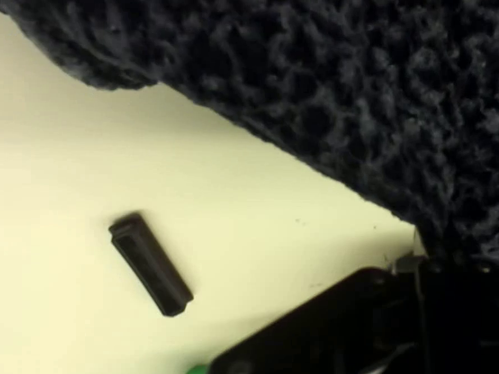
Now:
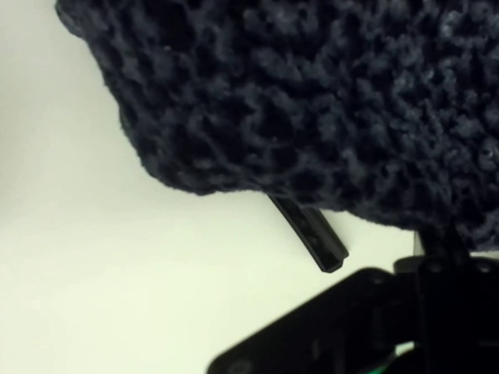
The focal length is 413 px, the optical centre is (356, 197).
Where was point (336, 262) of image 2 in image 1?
[178, 307]
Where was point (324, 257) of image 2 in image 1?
[166, 301]
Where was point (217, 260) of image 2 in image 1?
[49, 301]
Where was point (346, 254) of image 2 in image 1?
[190, 298]
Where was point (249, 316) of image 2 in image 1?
[80, 357]
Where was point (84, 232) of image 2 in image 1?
out of view
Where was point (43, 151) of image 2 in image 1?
out of view
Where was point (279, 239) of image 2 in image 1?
[121, 283]
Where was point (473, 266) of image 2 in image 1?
on the gripper
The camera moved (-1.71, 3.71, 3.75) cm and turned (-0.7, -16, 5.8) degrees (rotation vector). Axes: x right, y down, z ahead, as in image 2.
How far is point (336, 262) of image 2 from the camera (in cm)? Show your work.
Match in image 1: (178, 307)
Lens distortion: small
Without the rotation = (178, 307) rotated by (0.7, 16, -5.8) degrees = (314, 305)
Parallax in y = 305 - 262 = 43 px
Pixels from centre = 305 - 197 = 108 px
Depth = (focal length * move down - pixels from centre * move ahead) / parallax = (413 * 3.71 - 108 * 3.75) / 43 = (1532.23 - 405) / 43 = 1127.23 / 43 = 26.2 cm
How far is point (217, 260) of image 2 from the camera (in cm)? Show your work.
Match in image 1: (49, 301)
Lens distortion: small
Without the rotation = (49, 301) rotated by (0.7, 16, -5.8) degrees = (210, 302)
Parallax in y = 302 - 260 = 42 px
Pixels from centre = 302 - 197 = 105 px
Depth = (focal length * move down - pixels from centre * move ahead) / parallax = (413 * 3.71 - 105 * 3.75) / 42 = (1532.23 - 393.75) / 42 = 1138.48 / 42 = 27.1 cm
